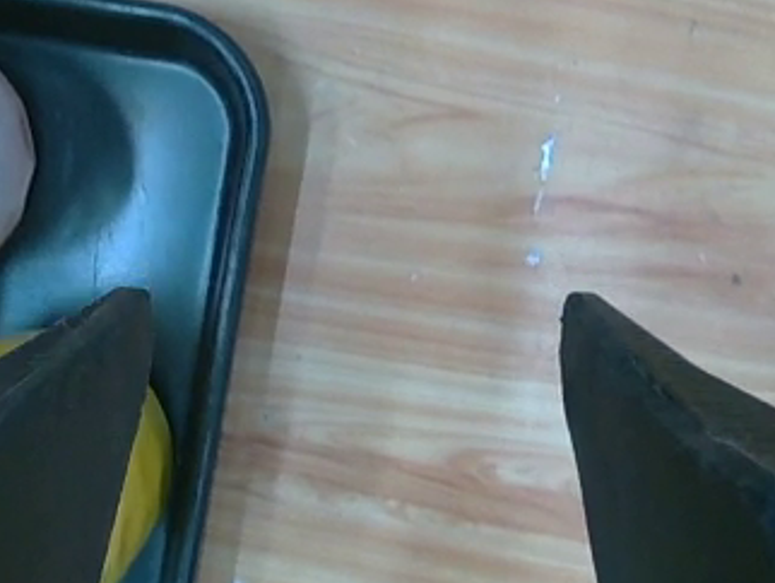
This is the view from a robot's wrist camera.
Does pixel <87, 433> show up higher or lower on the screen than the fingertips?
Lower.
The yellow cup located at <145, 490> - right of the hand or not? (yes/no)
No.
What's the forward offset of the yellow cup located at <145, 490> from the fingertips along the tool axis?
3.0 centimetres.
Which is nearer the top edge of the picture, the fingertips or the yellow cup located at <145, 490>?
The fingertips.
